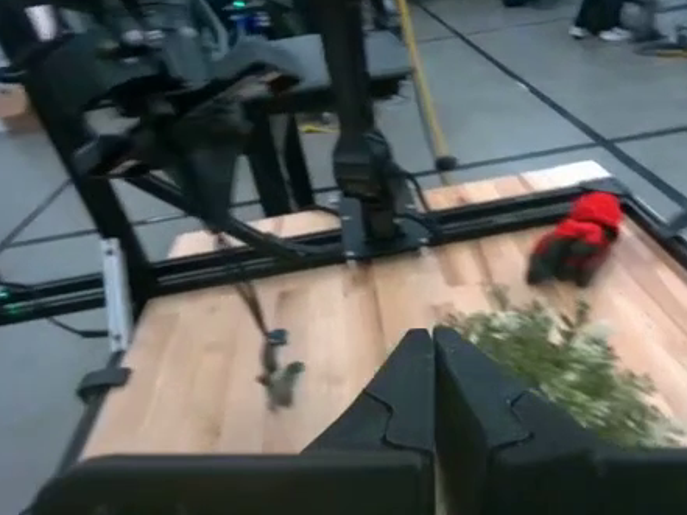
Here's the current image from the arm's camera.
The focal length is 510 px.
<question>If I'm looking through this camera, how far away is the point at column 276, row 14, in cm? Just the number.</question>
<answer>368.4</answer>
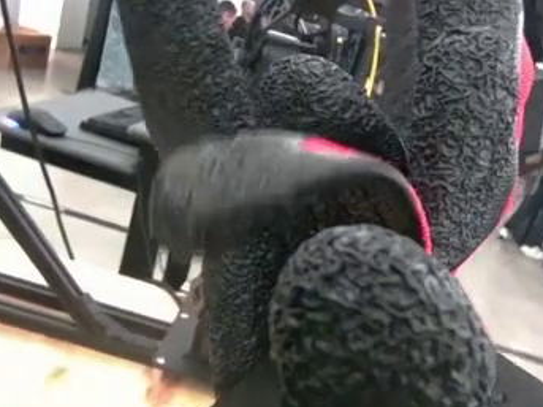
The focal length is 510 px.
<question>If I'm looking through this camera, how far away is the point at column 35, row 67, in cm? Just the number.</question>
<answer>550.1</answer>
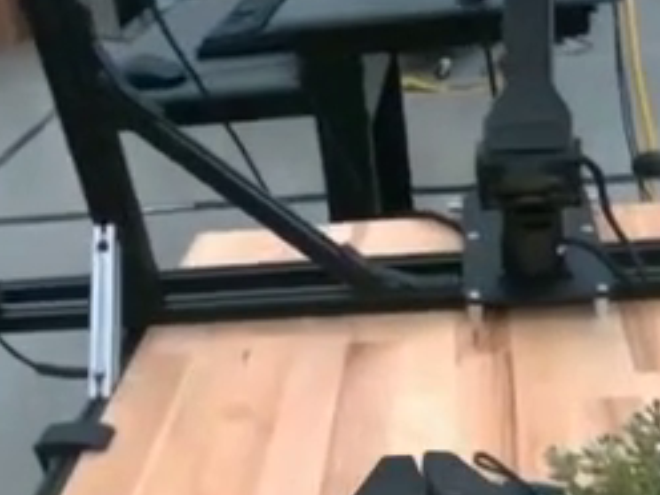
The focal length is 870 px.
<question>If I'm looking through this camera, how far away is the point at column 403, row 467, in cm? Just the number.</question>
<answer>9.7</answer>
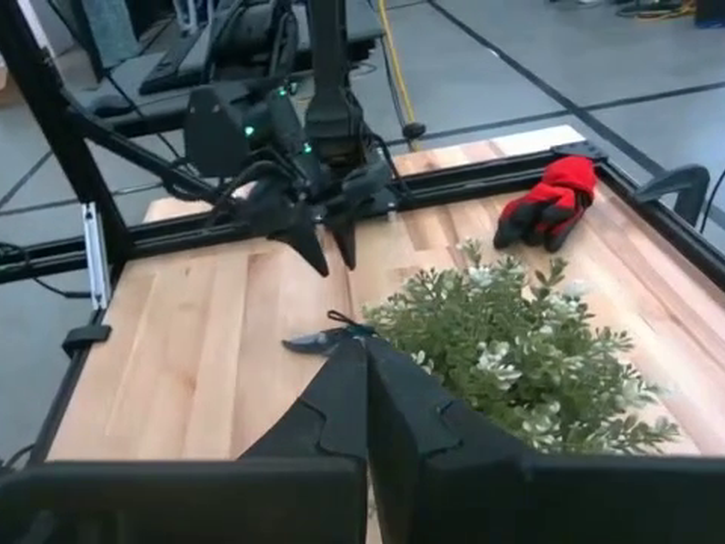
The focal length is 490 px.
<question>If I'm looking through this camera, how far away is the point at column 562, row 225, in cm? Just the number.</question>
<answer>62.3</answer>
